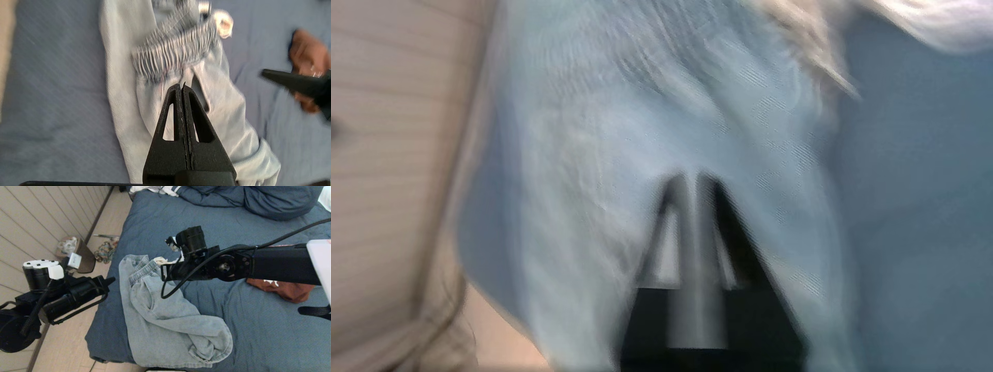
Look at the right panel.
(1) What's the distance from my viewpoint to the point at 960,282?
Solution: 15.6 centimetres.
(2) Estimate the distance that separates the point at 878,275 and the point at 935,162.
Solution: 6.3 centimetres.
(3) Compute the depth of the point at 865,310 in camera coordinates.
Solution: 18.0 centimetres.
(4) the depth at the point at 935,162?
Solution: 15.7 centimetres.
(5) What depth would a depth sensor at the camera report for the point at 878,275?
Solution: 17.6 centimetres.
